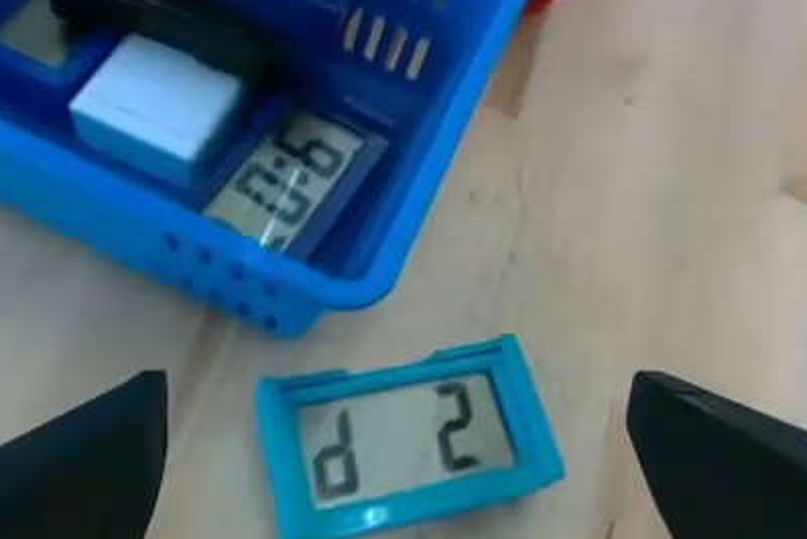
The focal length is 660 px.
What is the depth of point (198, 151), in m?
0.163
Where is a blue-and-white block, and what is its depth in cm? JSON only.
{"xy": [157, 104], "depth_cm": 16.5}
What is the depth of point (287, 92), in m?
0.184
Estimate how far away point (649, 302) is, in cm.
18.7
